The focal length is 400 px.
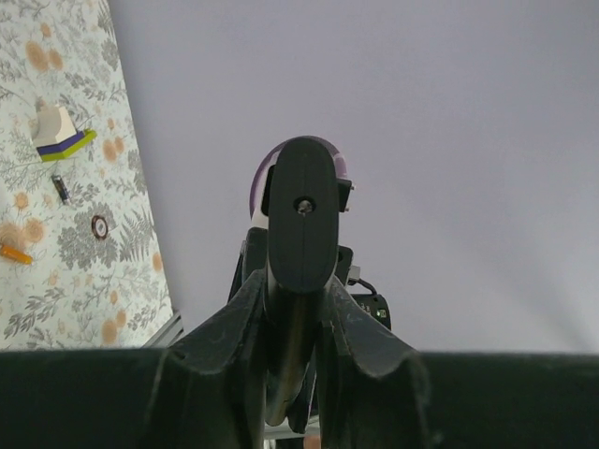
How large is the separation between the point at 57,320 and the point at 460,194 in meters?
0.722

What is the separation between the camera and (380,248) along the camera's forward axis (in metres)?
0.837

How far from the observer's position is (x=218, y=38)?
0.792m

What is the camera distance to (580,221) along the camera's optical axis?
0.795 m

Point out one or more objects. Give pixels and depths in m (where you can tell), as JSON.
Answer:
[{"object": "orange battery", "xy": [12, 253], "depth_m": 0.448}, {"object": "grey wall", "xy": [467, 140], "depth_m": 0.788}, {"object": "small ring", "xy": [99, 225]}, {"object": "black remote control", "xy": [61, 190], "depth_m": 0.552}, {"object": "yellow-green stick", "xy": [74, 150], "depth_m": 0.547}]

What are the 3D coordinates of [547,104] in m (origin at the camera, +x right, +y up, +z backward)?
(0.477, 0.231, -0.764)

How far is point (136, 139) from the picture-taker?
2.629 feet

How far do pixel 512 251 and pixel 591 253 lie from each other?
0.157 m

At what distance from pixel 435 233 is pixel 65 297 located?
66.3 cm

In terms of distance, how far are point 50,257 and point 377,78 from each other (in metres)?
0.634

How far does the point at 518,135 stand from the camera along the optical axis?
0.778 metres

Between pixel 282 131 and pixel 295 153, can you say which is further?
pixel 282 131

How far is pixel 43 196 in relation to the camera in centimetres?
51.9

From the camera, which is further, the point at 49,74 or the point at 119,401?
the point at 49,74

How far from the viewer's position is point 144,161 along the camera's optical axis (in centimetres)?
83.8

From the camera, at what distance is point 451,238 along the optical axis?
0.823m

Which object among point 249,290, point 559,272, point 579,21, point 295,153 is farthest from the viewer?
point 559,272

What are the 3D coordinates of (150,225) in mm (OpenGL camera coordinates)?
(-299, -3, -808)
